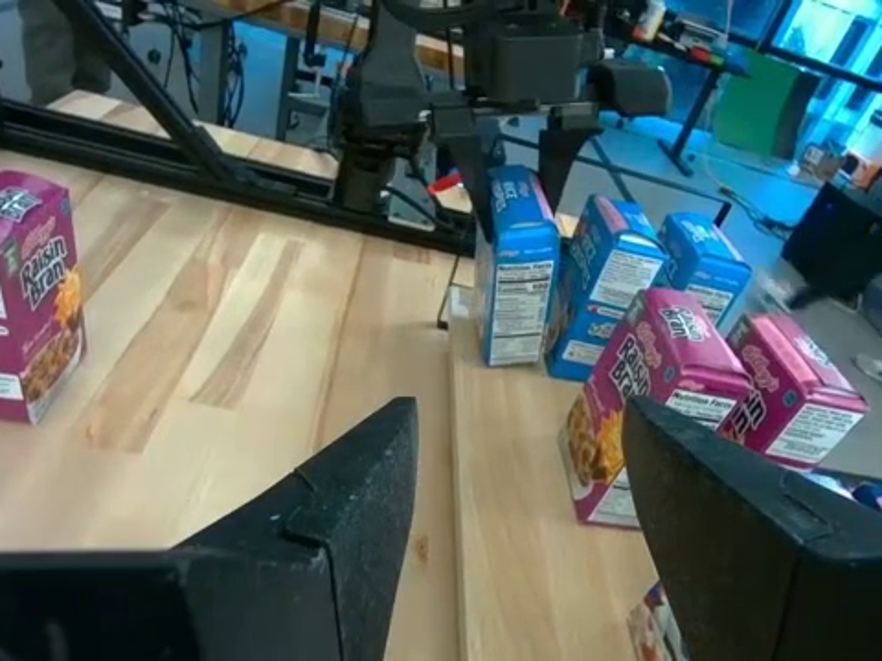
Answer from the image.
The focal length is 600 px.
Starting from the middle of the photo, should the arm slide right or left to avoid the blue box at [708, 268]?
left
Suppose a fan blew on the blue box at [708, 268] from the side that faces away from the centre of the picture. Which way would it get pushed, left or right?
left
